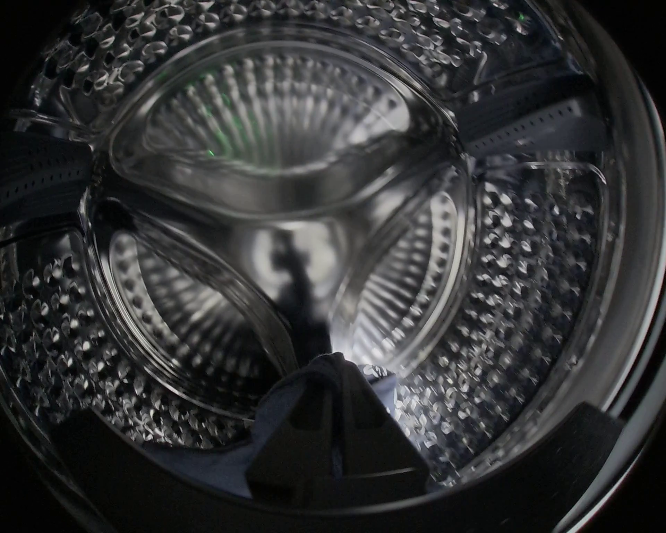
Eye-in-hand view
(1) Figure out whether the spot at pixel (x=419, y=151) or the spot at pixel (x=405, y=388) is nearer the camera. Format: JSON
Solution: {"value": "spot at pixel (x=419, y=151)"}
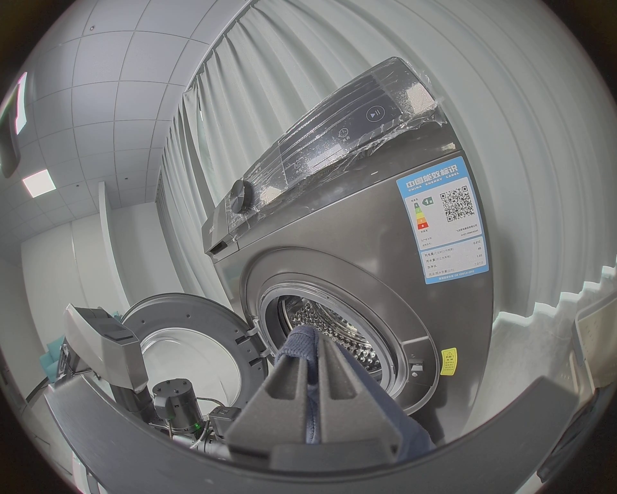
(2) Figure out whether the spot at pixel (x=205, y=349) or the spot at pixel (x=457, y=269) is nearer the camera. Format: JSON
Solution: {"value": "spot at pixel (x=457, y=269)"}
